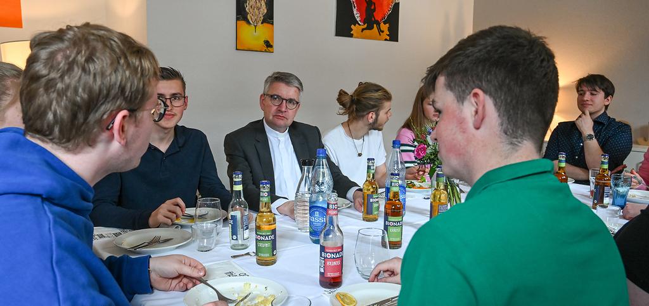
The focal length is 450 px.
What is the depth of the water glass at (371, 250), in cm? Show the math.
Edge pixels: (368, 227), (368, 279)
Actual size ≈ 15.2 cm
Apparent size = 279 - 227 = 52 px
Distance = focal length × actual size / apparent size = 450 × 15.2 / 52 = 131.5 cm
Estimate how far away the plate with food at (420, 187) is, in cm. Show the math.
Edge pixels: (406, 186), (430, 186)
Actual size ≈ 14.5 cm
Apparent size = 430 - 406 = 24 px
Distance = focal length × actual size / apparent size = 450 × 14.5 / 24 = 271.9 cm
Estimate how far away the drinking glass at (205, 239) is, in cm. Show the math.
Edge pixels: (204, 222), (204, 251)
Actual size ≈ 10.1 cm
Apparent size = 251 - 222 = 29 px
Distance = focal length × actual size / apparent size = 450 × 10.1 / 29 = 156.7 cm
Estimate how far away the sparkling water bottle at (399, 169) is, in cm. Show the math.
Edge pixels: (400, 141), (403, 215)
Actual size ≈ 38.8 cm
Apparent size = √((403 - 400)² + (215 - 141)²) = 74 px
Distance = focal length × actual size / apparent size = 450 × 38.8 / 74 = 235.9 cm
